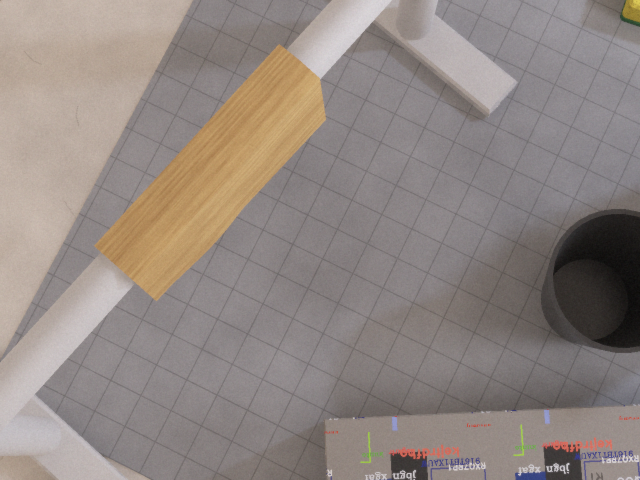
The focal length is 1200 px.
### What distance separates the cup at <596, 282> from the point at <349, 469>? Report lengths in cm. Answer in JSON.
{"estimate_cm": 21.1}

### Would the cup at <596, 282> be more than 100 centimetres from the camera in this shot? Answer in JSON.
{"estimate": false}

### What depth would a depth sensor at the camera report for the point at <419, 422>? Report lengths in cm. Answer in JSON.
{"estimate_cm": 73.0}

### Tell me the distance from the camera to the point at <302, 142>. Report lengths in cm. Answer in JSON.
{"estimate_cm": 69.2}

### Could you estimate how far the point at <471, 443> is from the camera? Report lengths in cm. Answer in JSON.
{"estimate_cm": 72.8}

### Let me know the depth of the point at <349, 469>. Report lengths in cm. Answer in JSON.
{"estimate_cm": 72.5}

